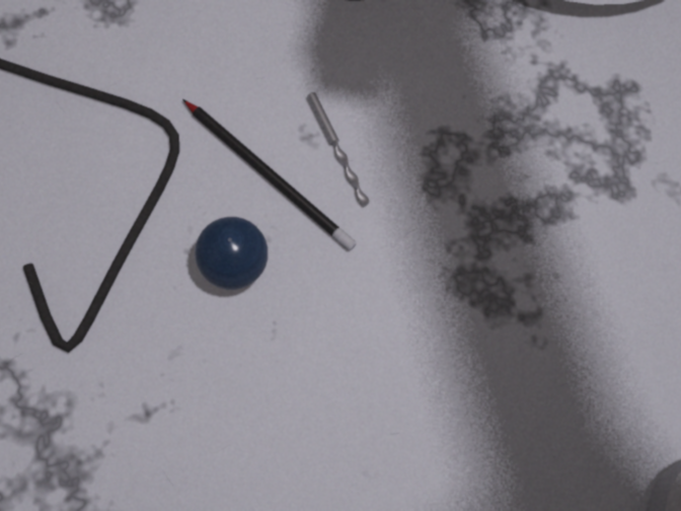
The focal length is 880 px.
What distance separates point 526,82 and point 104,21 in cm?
28.4

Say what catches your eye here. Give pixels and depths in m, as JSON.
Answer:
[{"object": "pen", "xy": [272, 176], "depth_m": 0.546}, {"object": "ball", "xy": [231, 252], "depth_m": 0.491}]

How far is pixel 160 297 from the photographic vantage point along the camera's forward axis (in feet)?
1.712

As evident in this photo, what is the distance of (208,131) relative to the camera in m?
0.562

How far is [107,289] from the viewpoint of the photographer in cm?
51.6

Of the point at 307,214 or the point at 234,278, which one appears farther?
the point at 307,214

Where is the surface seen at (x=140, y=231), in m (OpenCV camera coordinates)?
(-0.121, -0.014, 0.531)

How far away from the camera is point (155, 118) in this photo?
55.7cm

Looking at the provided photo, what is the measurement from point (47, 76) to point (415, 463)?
33.3 centimetres

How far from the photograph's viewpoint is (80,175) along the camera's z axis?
0.546 metres

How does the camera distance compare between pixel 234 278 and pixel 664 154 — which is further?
pixel 664 154

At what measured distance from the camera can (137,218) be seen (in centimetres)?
53.2

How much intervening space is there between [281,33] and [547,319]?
0.256m

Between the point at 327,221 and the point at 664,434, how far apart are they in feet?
0.763

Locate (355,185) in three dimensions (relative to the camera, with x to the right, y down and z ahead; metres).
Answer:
(0.009, -0.044, 0.551)

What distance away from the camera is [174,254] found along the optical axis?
20.93 inches

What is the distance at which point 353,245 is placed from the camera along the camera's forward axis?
0.535m
